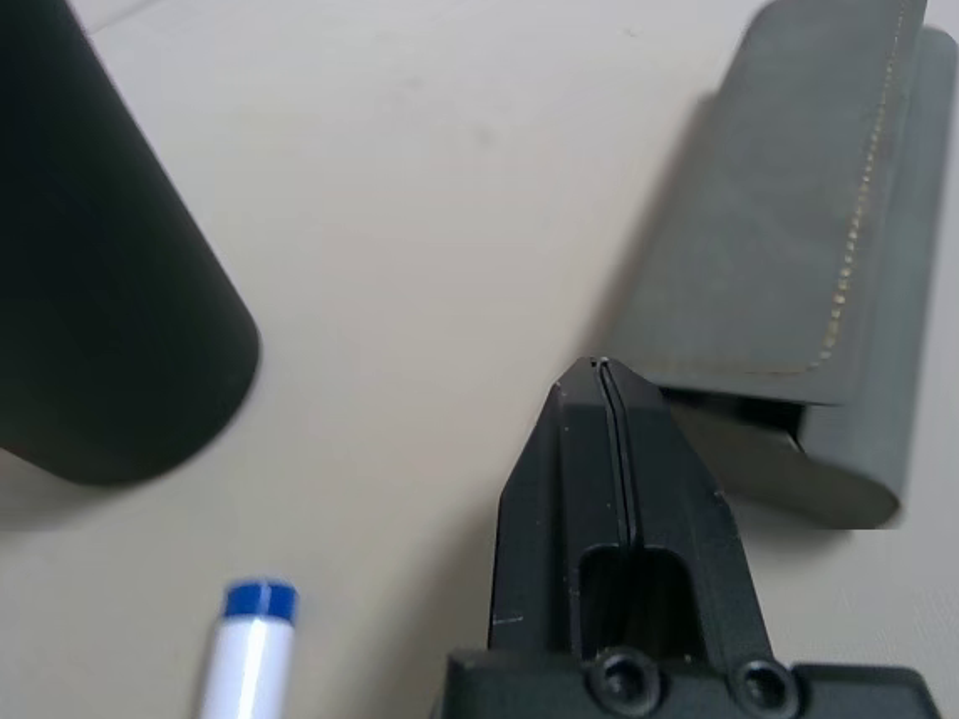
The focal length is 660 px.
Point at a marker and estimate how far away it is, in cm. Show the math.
Pixel: (255, 631)
Opposite edges: (211, 660), (287, 669)
Size in pixels = √((287 - 211)² + (669 - 660)²) = 77 px
Real size ≈ 1.4 cm
Depth = focal length · real size / size in pixels = 660 · 1.4 / 77 = 12.0 cm
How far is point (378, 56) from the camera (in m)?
0.270
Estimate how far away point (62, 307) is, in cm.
11.4
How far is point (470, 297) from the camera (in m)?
0.189
